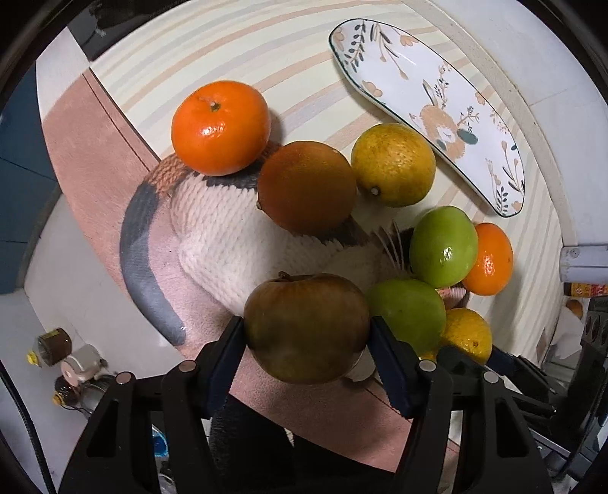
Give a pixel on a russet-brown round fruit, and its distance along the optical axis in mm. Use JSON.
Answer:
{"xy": [306, 187], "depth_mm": 107}

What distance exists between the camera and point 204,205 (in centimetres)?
14.4

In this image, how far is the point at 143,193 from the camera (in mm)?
134

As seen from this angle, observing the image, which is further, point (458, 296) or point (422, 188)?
point (458, 296)

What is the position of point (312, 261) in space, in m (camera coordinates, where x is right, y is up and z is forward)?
(0.005, -0.002, 0.159)

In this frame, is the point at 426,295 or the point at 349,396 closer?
the point at 426,295

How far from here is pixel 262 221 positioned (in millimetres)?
152

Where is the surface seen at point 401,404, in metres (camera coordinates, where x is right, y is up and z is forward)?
(0.032, -0.049, 0.062)

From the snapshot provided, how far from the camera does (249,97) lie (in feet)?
0.347

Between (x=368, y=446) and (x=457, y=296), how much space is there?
0.573 ft

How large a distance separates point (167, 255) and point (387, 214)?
0.537 feet

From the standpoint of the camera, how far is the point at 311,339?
0.305 ft

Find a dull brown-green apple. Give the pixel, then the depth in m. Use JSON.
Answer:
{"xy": [306, 328], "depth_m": 0.094}

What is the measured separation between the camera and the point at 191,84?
13.7cm

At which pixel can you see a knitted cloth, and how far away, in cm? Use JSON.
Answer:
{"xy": [220, 243], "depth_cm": 14.7}

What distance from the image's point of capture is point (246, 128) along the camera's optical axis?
0.358ft

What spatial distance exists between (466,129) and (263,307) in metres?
0.274

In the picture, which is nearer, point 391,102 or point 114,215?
point 114,215

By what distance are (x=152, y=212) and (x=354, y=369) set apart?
19.1cm

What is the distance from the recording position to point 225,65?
0.468ft
